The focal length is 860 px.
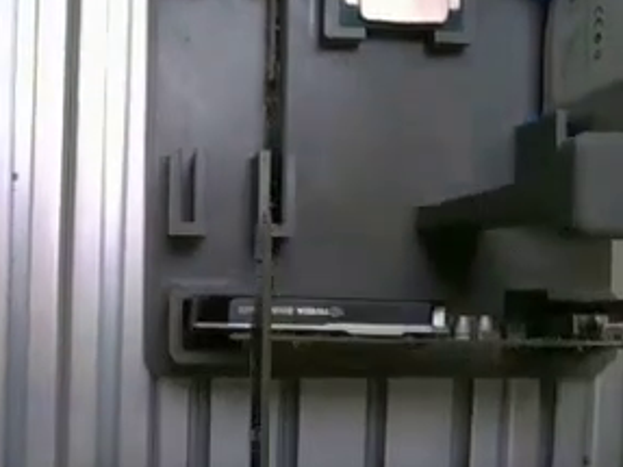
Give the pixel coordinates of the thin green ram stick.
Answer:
[261, 442]

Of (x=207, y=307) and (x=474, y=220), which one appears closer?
(x=207, y=307)

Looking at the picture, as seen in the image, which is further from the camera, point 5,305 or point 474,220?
point 5,305

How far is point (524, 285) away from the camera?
0.392 metres

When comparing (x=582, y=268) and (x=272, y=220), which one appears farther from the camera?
(x=582, y=268)

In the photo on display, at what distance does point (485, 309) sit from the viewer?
0.387m

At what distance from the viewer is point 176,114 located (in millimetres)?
364

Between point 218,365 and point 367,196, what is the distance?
9.7cm

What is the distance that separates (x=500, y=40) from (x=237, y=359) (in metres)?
0.185

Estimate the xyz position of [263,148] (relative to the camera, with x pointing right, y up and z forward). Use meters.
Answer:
(-0.021, 0.036, 0.370)

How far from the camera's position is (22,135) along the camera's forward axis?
0.357 m

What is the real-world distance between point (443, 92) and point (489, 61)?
25mm

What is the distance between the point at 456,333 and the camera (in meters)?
0.310

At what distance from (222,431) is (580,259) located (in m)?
0.176

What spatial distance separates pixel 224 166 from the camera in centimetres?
36.7

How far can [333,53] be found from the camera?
38.1 cm

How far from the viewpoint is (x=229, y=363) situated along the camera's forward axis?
1.183 ft

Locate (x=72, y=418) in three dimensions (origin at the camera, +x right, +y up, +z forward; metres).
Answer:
(-0.102, -0.079, 0.353)
